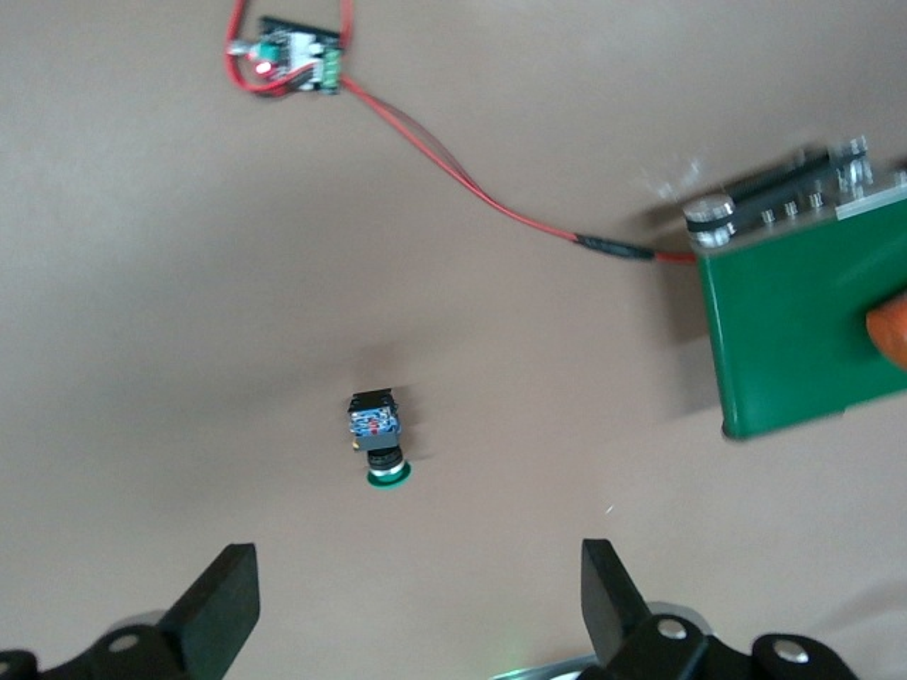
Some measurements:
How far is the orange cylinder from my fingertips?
344 mm.

